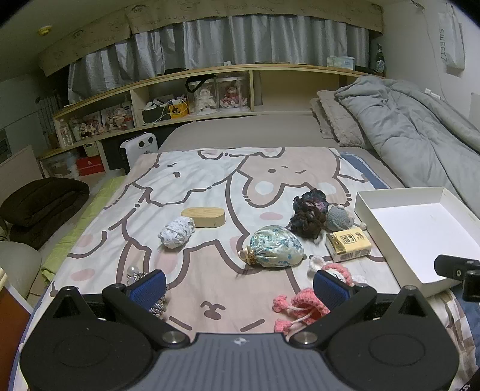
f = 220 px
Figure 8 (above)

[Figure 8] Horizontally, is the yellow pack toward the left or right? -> right
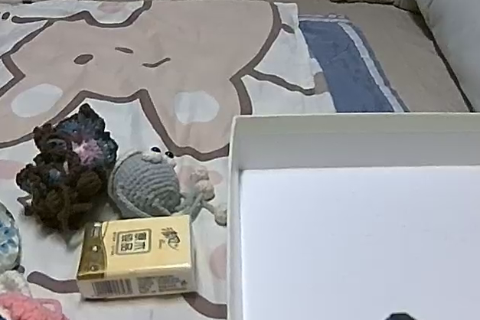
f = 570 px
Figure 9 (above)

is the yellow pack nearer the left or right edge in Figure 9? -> left
